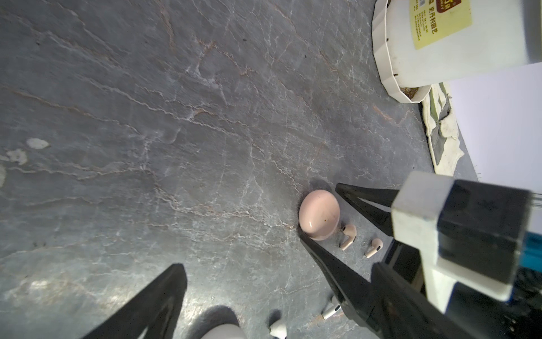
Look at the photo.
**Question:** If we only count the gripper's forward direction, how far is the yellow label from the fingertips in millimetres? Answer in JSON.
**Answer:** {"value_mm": 183}

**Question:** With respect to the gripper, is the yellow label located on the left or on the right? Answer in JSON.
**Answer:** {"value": "right"}

